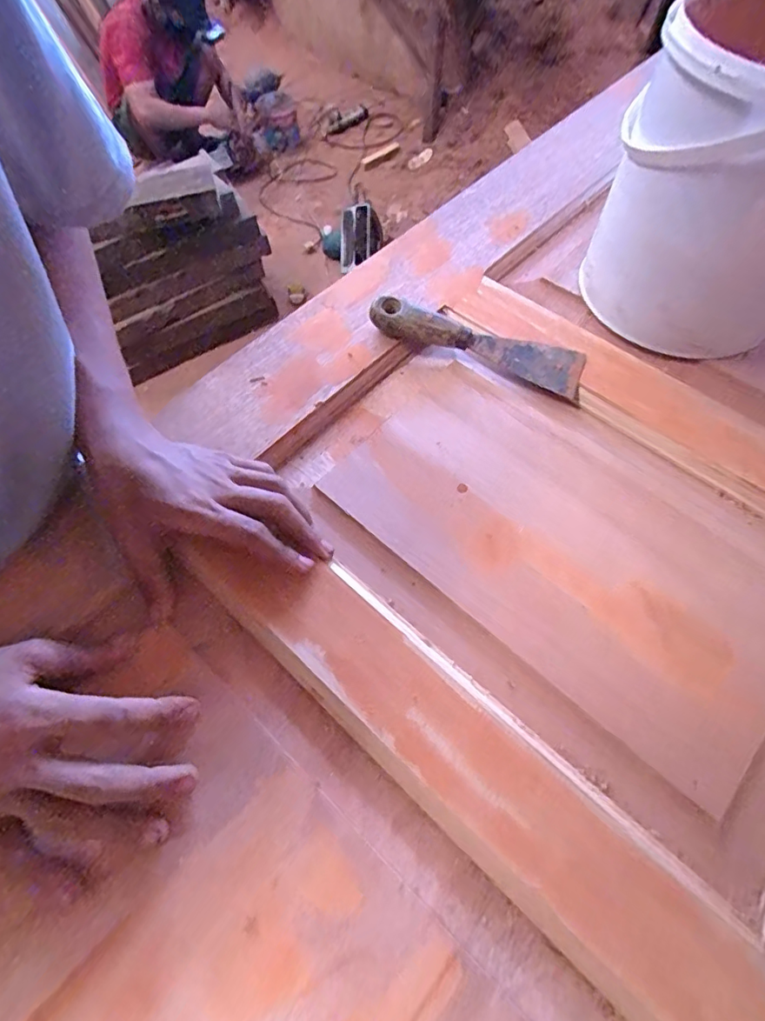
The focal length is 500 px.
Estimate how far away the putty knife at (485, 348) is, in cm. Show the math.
Opposite edges: (371, 303), (580, 380)
Real size parallel to the image plane ≈ 19.0 cm
Apparent size = √((580 − 371)² + (380 − 303)²) = 223 px
Distance from the camera = focal length × real size ÷ apparent size = 500 × 19.0 ÷ 223 = 42.6 cm
